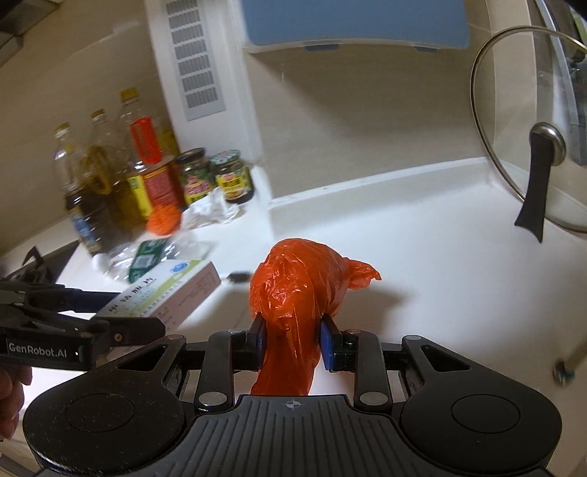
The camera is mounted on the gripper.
Depth ordering question: the spot at (212, 109) in front of the spot at (347, 237) relative to the camera? Answer: no
Depth check: is the spot at (154, 188) in front of the spot at (288, 264) from the camera's point of view? Answer: no
camera to the spot at (281, 190) distance pls
In cm, please. Digits only. Answer: 37.4
Which is farther from the spot the photo was taken from, the spot at (436, 85) or the spot at (213, 83)? Answer: spot at (213, 83)
How far from the spot at (281, 190) is the spot at (213, 83), in cm? Digits only. Answer: 29.4
